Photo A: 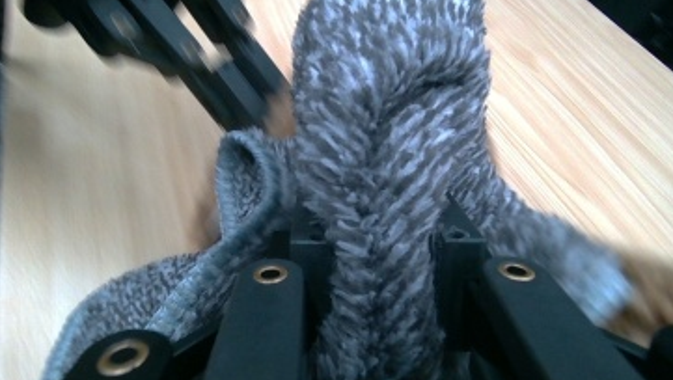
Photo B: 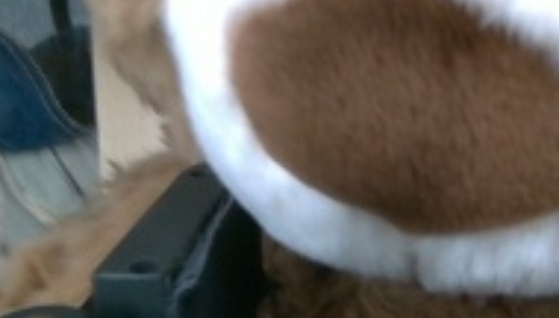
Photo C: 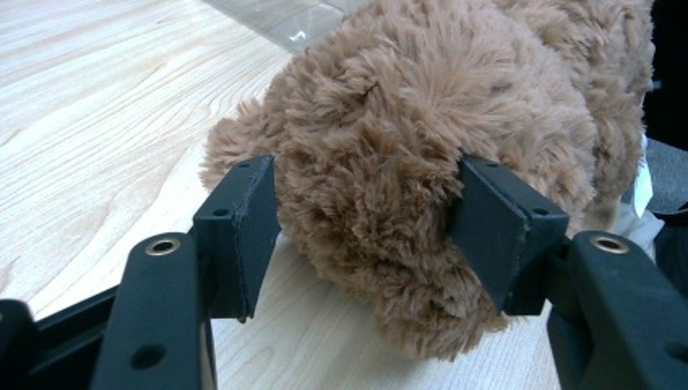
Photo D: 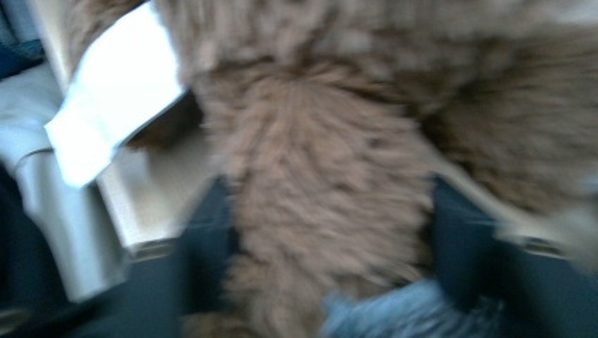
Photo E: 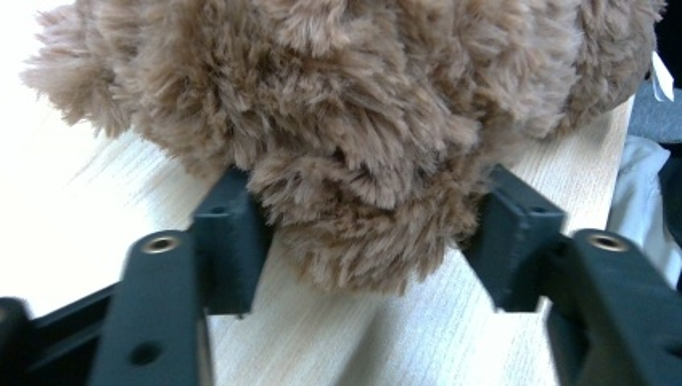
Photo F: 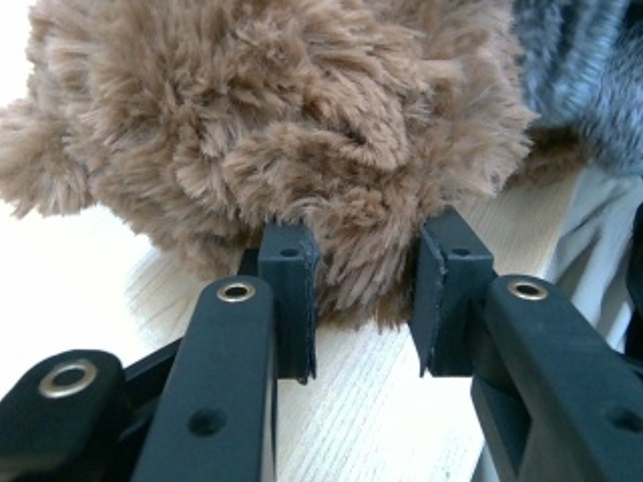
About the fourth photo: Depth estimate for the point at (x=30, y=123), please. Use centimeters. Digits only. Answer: 24.7
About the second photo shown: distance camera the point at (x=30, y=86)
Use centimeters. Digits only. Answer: 35.4
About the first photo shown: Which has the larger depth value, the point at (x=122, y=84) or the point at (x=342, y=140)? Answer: point at (x=122, y=84)
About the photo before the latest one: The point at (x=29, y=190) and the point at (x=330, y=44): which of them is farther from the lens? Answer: point at (x=29, y=190)
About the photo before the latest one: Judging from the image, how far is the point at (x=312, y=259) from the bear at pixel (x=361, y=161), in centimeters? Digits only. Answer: 3.2
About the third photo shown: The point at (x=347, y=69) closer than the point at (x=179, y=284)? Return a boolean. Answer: false
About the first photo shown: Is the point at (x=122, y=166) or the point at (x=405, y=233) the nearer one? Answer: point at (x=405, y=233)
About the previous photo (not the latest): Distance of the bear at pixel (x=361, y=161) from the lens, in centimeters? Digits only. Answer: 7.9
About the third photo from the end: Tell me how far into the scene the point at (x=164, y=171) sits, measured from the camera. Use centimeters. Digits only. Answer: 15.3
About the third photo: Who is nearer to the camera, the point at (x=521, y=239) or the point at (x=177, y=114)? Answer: point at (x=521, y=239)
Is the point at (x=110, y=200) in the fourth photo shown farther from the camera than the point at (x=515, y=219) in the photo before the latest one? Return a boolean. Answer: true
